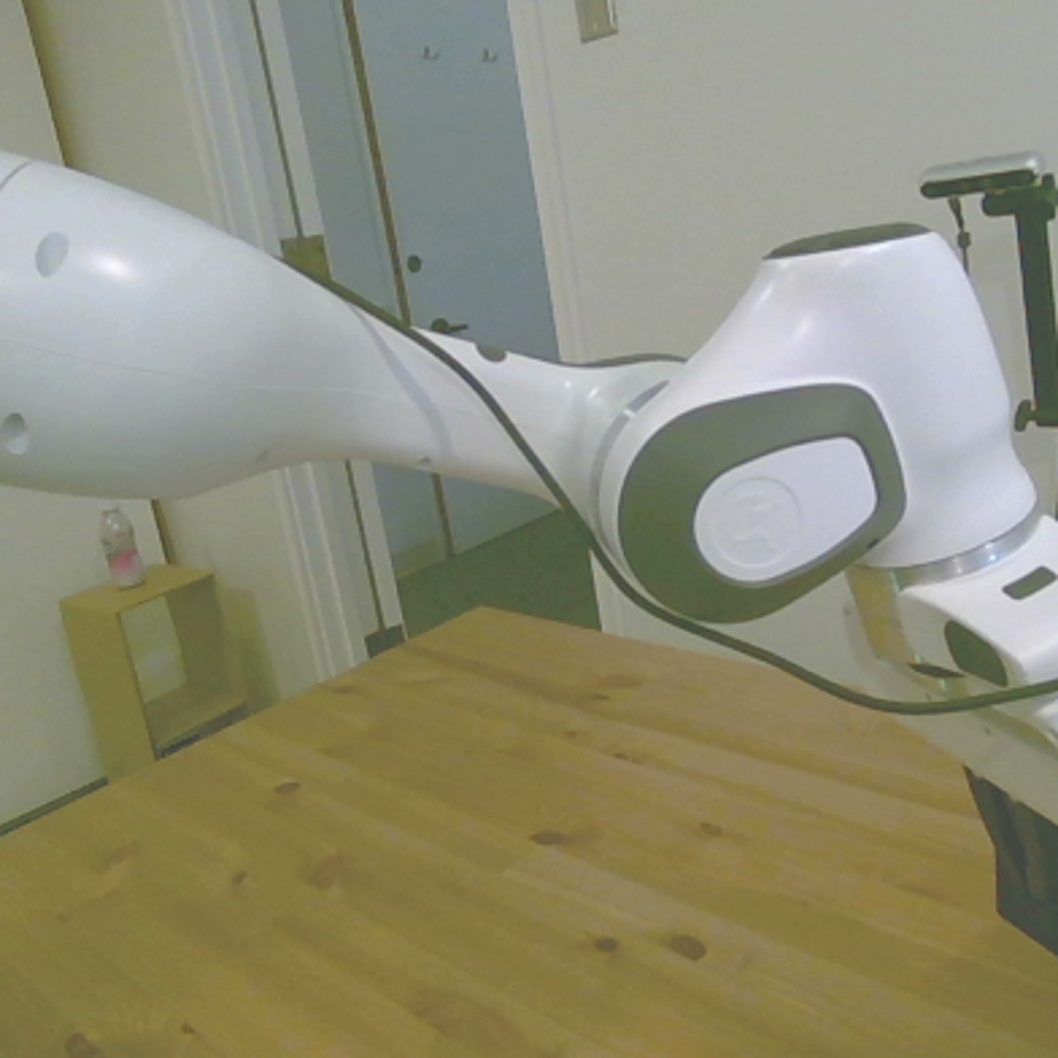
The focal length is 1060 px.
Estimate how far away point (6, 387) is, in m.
0.314
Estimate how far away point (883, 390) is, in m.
0.396
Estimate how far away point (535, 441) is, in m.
0.485
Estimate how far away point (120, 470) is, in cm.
34.1
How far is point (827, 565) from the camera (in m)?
0.389
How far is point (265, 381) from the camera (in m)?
0.369
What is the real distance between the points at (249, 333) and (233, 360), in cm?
1.2
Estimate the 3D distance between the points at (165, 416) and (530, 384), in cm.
17.7
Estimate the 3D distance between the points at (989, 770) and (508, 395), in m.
0.272
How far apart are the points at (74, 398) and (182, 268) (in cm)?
5.2
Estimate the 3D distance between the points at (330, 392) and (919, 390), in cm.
23.0
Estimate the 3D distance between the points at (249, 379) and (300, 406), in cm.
4.3
